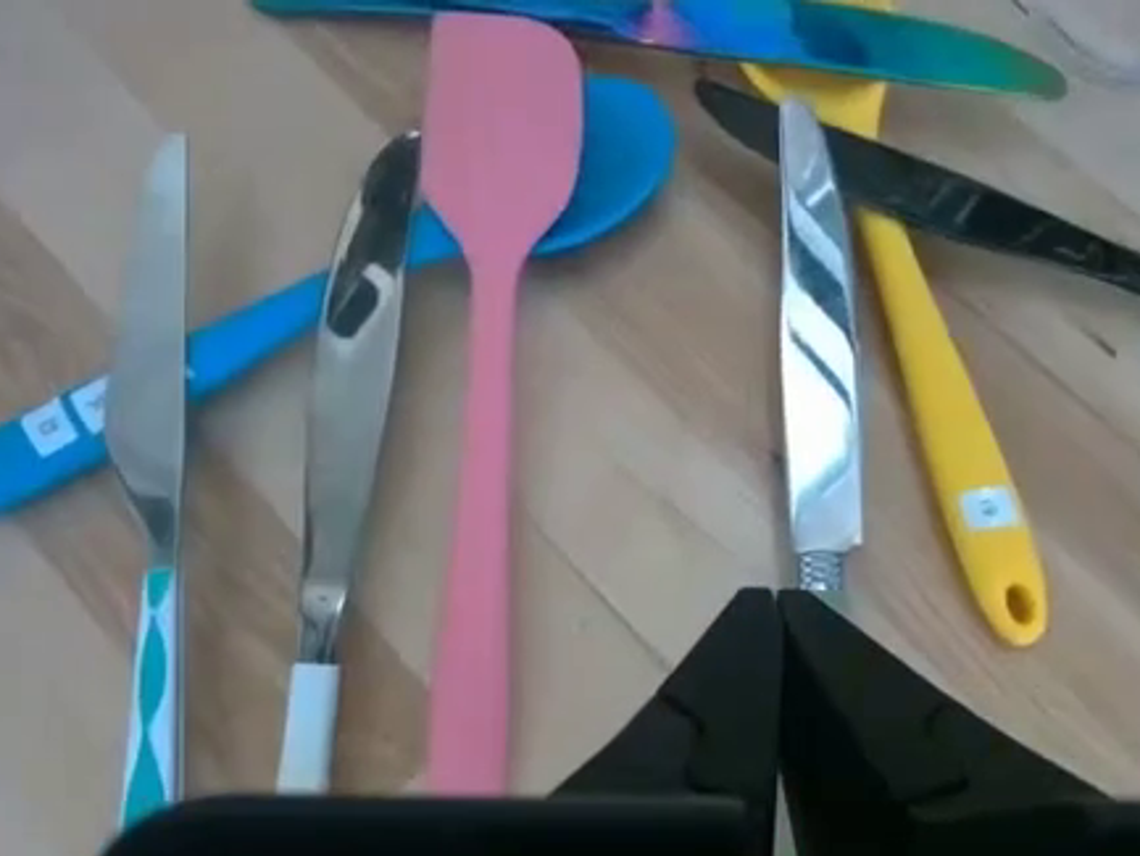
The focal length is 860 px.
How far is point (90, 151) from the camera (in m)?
0.232
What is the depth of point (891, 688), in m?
0.076
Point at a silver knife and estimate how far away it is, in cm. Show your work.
Position in the image: (354, 377)
Endpoints: (308, 456), (373, 465)
Apparent size = sqrt((373 - 308)^2 + (465 - 456)^2) = 66 px
Physical size: about 1.5 cm
Distance = focal length * physical size / apparent size = 860 * 1.5 / 66 = 19.5 cm
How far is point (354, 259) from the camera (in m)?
0.209
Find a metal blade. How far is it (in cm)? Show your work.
Position in the image: (148, 359)
Endpoints: (114, 350), (185, 350)
Apparent size = 185 - 114 = 71 px
Physical size: about 1.7 cm
Distance = focal length * physical size / apparent size = 860 * 1.7 / 71 = 20.6 cm
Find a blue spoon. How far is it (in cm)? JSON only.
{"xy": [38, 451], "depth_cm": 19.8}
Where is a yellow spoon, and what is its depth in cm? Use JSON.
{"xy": [978, 501], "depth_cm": 20.0}
